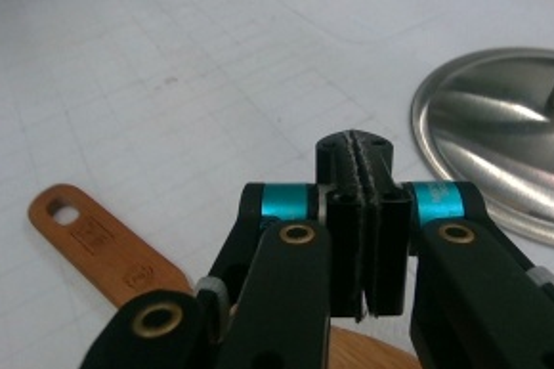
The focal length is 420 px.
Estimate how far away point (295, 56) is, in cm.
27.8
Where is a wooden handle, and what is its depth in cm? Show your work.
Position in the image: (115, 259)
Edge pixels: (87, 277), (126, 228)
Apparent size = sqrt((126 - 87)^2 + (277 - 228)^2) = 63 px
True size ≈ 2.5 cm
Depth = focal length * true size / apparent size = 420 * 2.5 / 63 = 16.7 cm
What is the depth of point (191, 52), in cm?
28.9
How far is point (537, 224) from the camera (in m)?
0.175
